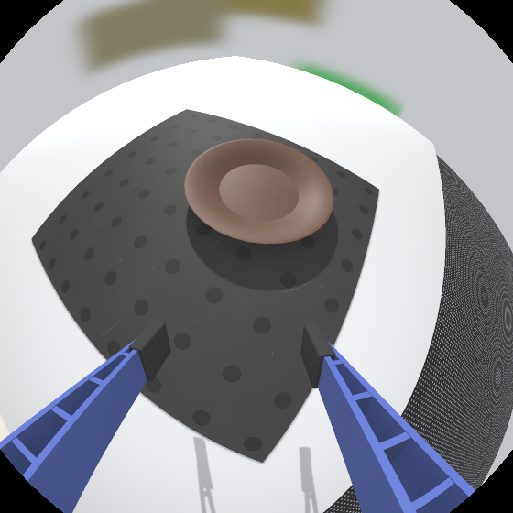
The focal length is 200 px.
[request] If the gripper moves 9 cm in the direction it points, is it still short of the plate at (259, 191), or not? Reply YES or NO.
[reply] YES
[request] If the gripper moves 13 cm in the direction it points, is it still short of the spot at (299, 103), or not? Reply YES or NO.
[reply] YES
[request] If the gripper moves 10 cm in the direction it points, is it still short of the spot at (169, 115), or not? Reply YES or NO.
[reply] YES
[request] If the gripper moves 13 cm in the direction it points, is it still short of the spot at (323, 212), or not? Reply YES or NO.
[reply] NO
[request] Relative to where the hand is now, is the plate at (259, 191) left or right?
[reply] right
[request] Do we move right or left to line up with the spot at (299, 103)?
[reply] right
